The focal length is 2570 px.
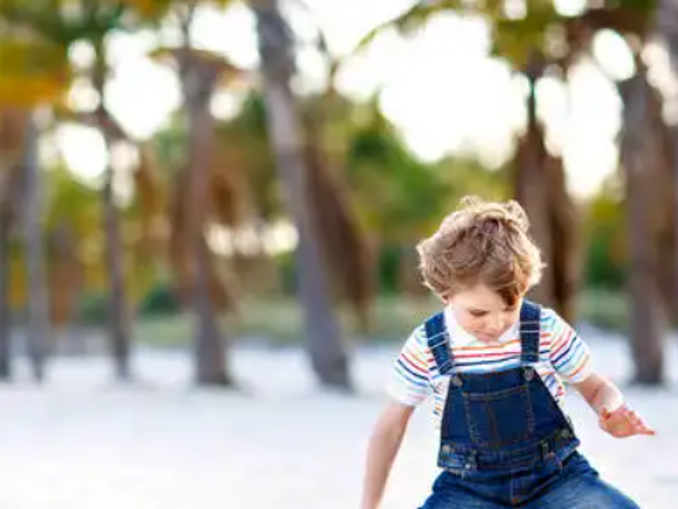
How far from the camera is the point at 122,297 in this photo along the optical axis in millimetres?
36286

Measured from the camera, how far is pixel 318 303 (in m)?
28.9

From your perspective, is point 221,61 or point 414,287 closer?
point 221,61

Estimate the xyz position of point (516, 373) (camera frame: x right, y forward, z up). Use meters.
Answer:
(0.40, 5.79, -0.27)

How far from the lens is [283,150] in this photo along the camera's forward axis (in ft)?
94.1

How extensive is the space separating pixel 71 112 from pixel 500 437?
105ft

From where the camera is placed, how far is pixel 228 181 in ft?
113

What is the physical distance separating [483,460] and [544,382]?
224 millimetres

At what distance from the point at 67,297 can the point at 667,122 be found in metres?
36.1

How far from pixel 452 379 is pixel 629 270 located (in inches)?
907

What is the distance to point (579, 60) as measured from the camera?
28.3 m

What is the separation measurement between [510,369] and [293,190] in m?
22.9

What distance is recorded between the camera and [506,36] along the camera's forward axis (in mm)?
25692

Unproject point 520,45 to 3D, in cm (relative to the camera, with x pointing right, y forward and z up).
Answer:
(181, 2556, 208)

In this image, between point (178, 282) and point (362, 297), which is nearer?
point (362, 297)

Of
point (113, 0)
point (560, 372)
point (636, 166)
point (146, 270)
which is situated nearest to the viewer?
point (560, 372)

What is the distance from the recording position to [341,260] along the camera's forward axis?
1112 inches

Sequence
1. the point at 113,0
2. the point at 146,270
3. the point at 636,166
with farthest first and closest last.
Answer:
the point at 146,270 → the point at 113,0 → the point at 636,166

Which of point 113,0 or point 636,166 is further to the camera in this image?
point 113,0

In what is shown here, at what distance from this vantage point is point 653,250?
2850 cm

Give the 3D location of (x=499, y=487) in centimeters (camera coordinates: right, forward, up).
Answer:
(36, 580, -53)

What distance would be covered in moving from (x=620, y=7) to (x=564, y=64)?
4.11 feet

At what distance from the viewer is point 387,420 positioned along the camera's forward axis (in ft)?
19.2
